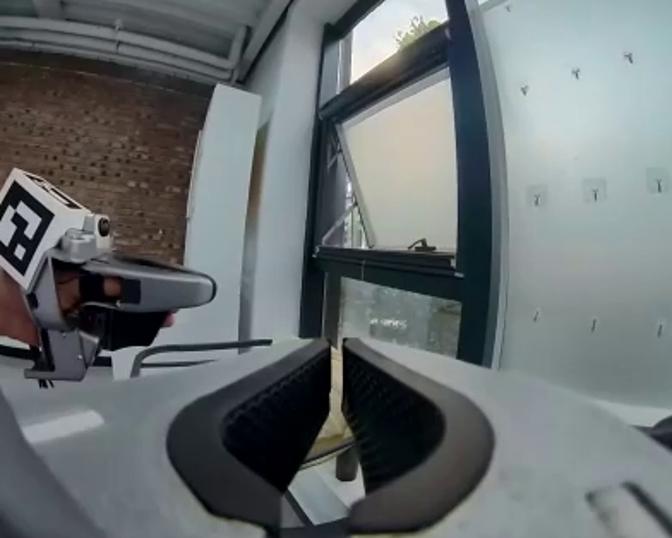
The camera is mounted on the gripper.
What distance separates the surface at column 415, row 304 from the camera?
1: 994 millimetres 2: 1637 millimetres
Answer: 1
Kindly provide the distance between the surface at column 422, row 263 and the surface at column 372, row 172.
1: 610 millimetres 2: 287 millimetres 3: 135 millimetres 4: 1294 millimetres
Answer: 1
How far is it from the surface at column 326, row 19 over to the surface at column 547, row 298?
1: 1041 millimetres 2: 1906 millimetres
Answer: 2
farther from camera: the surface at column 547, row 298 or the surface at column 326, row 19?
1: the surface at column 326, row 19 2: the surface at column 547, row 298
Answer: 1
